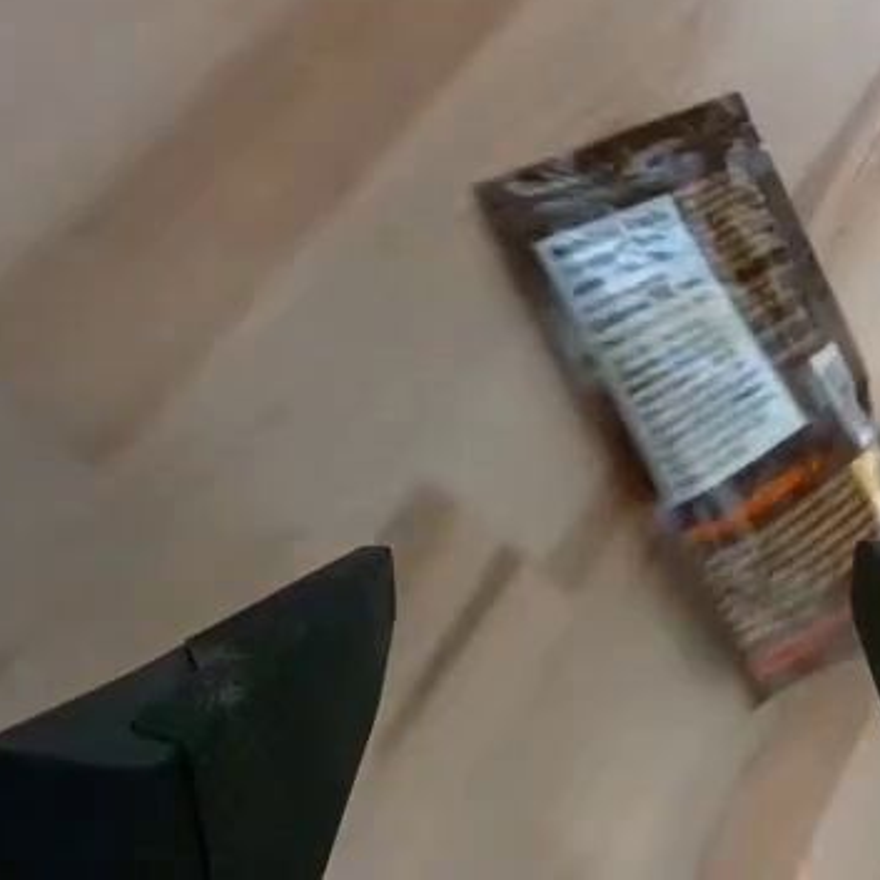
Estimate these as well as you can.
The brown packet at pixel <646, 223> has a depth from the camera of 7.3 inches.
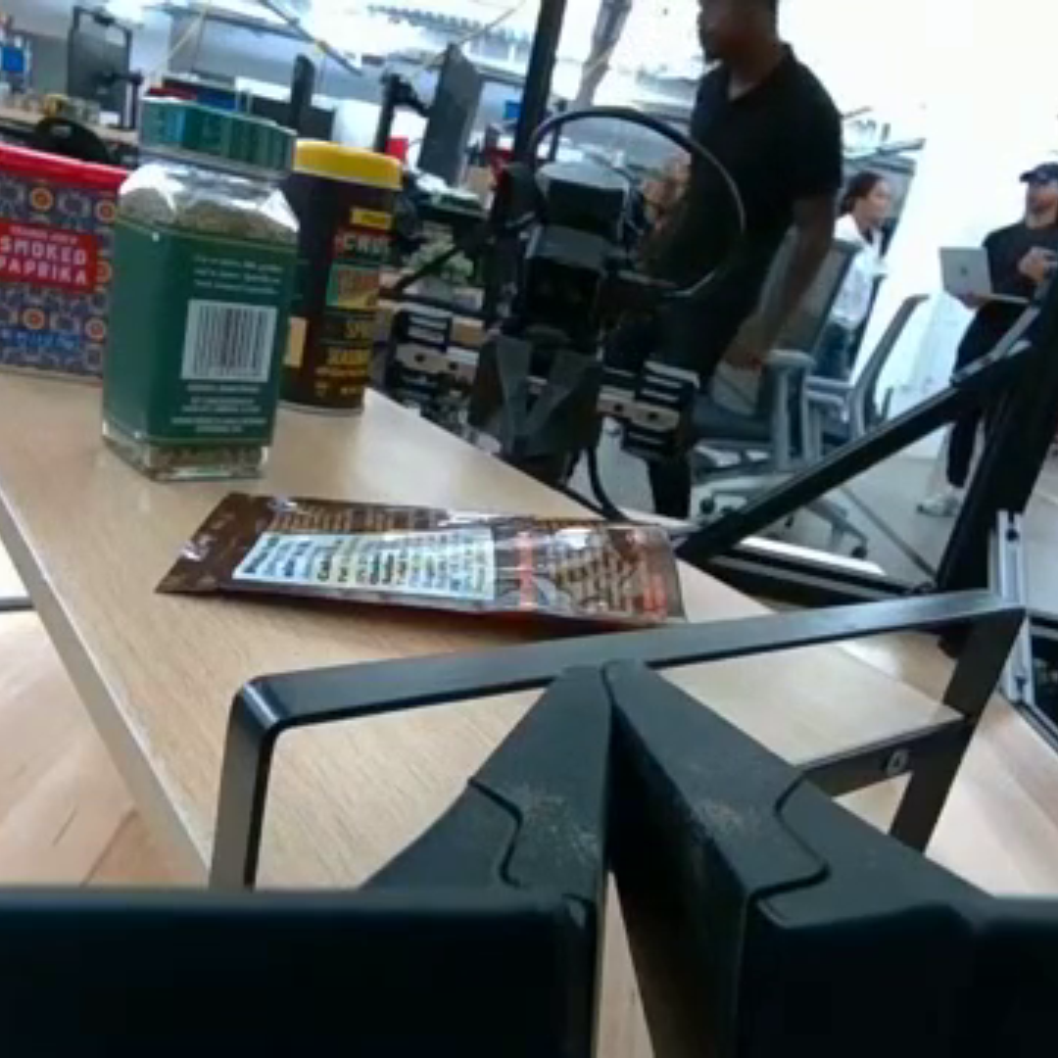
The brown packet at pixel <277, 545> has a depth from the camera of 9.5 inches.
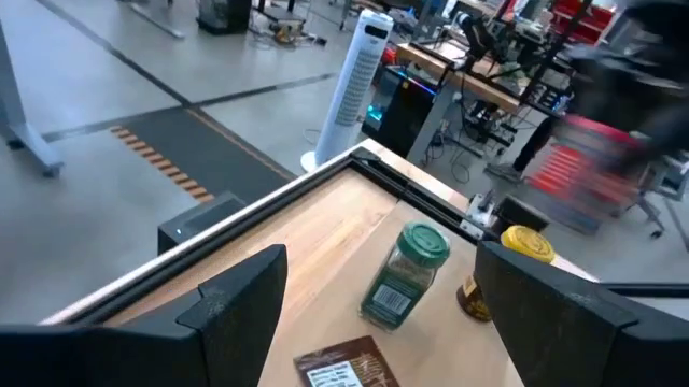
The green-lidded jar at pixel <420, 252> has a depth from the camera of 11.0 inches.
